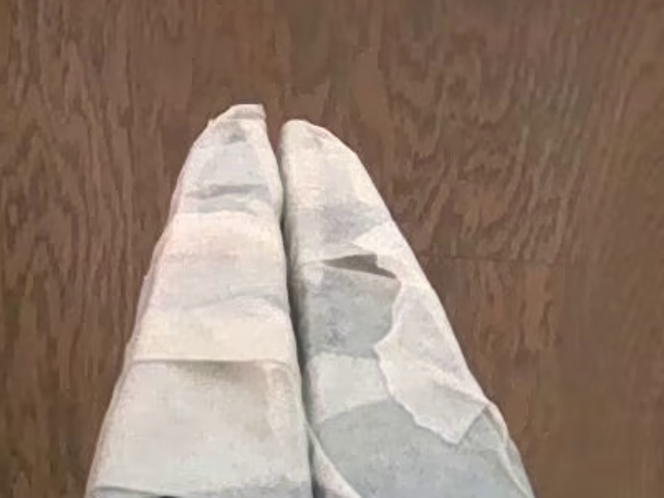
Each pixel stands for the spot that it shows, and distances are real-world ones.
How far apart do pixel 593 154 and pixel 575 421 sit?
182 mm

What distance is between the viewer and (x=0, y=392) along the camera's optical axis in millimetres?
663

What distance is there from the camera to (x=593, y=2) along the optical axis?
2.572ft

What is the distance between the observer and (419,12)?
760 millimetres

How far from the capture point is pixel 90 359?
0.678 metres

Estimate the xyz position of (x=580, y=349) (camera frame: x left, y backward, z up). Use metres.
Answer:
(-0.160, -0.739, -0.066)

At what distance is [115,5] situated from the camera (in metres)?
0.725

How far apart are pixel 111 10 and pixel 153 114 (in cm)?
8.2

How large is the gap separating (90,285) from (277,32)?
0.720 ft

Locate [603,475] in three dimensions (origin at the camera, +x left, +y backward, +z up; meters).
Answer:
(-0.171, -0.728, -0.146)

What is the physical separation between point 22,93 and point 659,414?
477 millimetres

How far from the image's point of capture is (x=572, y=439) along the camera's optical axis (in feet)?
2.389

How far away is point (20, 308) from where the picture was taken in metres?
0.675

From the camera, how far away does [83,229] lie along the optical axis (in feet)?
2.271

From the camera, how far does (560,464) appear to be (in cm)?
72.4

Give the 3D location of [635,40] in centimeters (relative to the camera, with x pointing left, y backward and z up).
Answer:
(-20.9, -78.4, 14.9)
